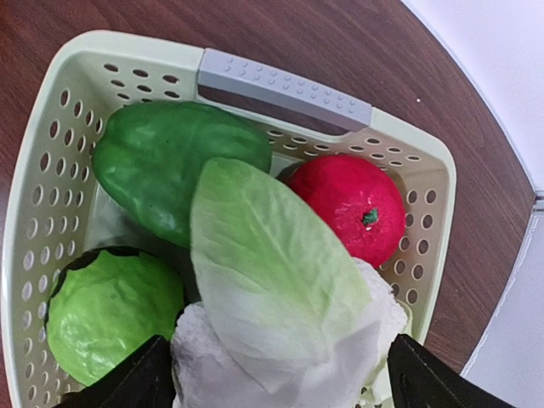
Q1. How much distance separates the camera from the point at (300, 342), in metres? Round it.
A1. It's 0.08 metres away.

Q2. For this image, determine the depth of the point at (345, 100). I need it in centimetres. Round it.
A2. It's about 12 centimetres away.

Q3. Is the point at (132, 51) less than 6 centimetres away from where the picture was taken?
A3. No

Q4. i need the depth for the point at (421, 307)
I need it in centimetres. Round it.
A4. The point at (421, 307) sits about 14 centimetres away.

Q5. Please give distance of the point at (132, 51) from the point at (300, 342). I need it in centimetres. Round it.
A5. That's roughly 12 centimetres.

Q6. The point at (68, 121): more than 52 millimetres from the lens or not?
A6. Yes

